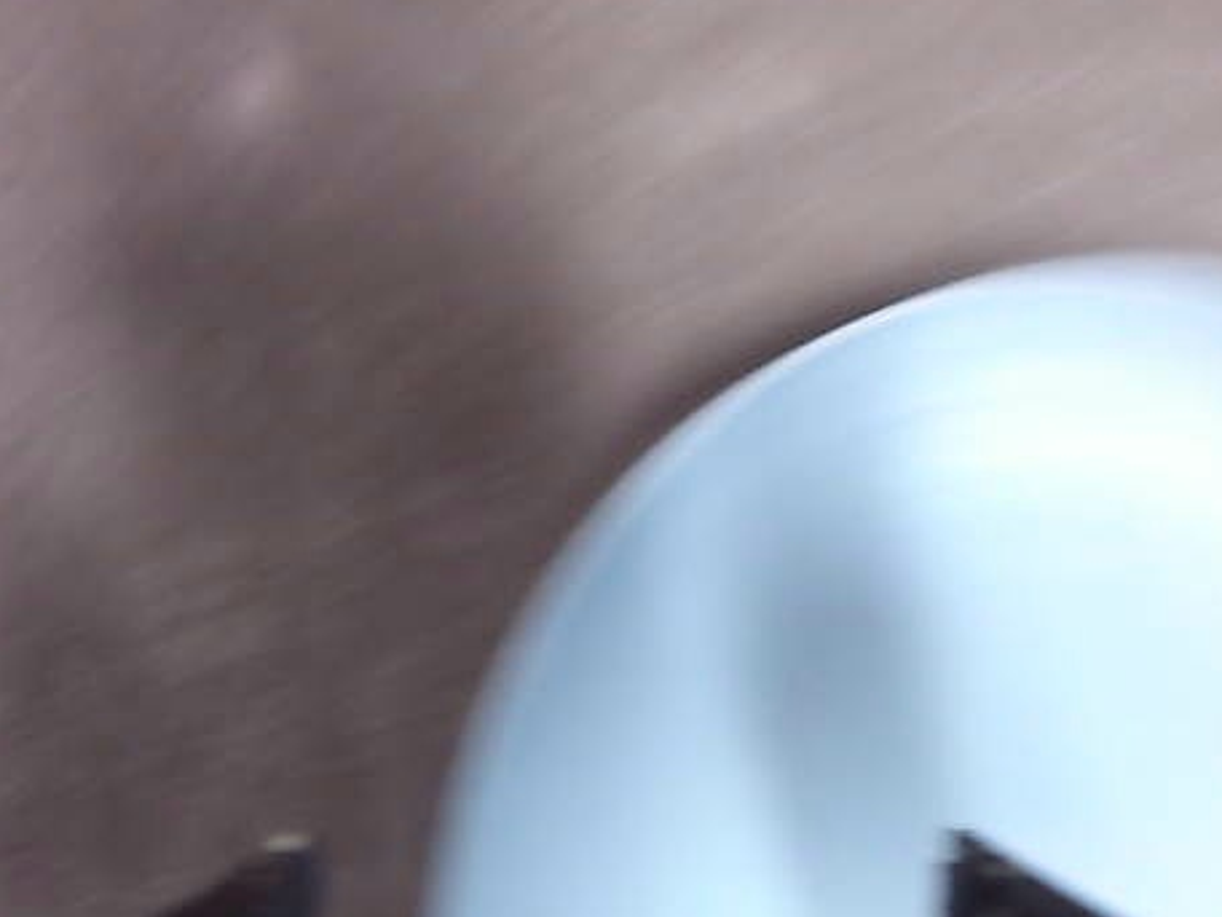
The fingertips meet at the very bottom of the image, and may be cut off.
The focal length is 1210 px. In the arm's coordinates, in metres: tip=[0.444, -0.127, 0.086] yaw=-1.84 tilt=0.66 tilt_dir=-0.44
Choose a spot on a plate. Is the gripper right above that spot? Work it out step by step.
Plate: at (1094, 738)
Going straight down, the gripper lands at: (580, 913)
Offset right in the image ≈ 0.088 m
Offset up in the image ≈ 0.031 m
Image right, in the arm's axes = (cos(yaw), sin(yaw)) = (cos(-1.84), sin(-1.84)) = (-0.266, -0.964)
Image up, in the arm's axes = (-sin(yaw), cos(yaw)) = (0.964, -0.266)
Move = offset right × image right + offset up × image up = 0.088 × (-0.266, -0.964) + 0.031 × (0.964, -0.266) = (0.006, -0.093) m
Target = tip + move = (0.444, -0.127) + (0.006, -0.093) = (0.450, -0.220) m
Distance to move = √(0.006² + (-0.093)²) = 0.093 m
Lined up (within 0.02 m)? 0.093 ≥ 0.02, so no
